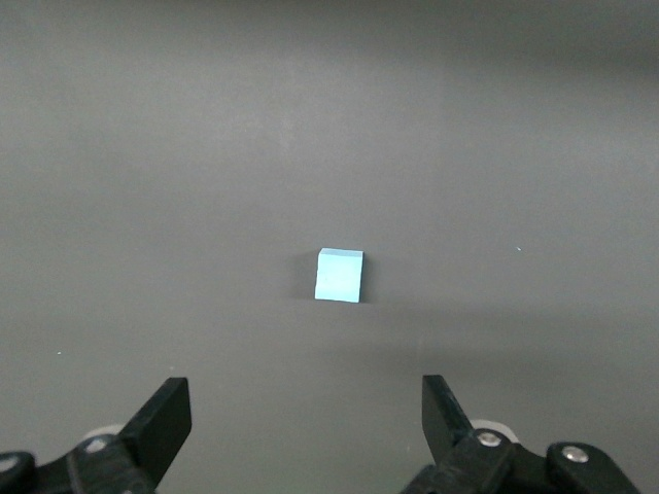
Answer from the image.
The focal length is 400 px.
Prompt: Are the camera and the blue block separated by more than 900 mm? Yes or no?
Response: No

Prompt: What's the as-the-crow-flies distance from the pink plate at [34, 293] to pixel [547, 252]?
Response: I don't see the pink plate anywhere in the frame.

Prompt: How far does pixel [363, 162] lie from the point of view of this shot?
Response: 559 mm

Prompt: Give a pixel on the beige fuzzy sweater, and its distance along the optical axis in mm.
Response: I don't see any beige fuzzy sweater in this image.

